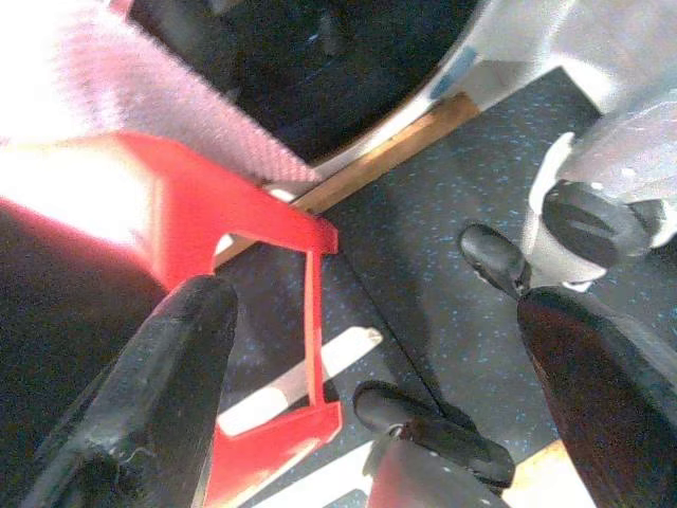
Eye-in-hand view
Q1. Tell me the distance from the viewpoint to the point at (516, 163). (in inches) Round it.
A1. 25 inches

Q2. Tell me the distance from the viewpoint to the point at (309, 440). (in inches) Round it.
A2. 19 inches

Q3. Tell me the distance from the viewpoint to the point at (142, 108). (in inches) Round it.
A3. 11 inches

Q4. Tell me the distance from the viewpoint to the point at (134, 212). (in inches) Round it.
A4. 10 inches

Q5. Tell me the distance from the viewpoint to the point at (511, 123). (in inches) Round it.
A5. 25 inches

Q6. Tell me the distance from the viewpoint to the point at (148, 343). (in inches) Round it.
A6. 3 inches

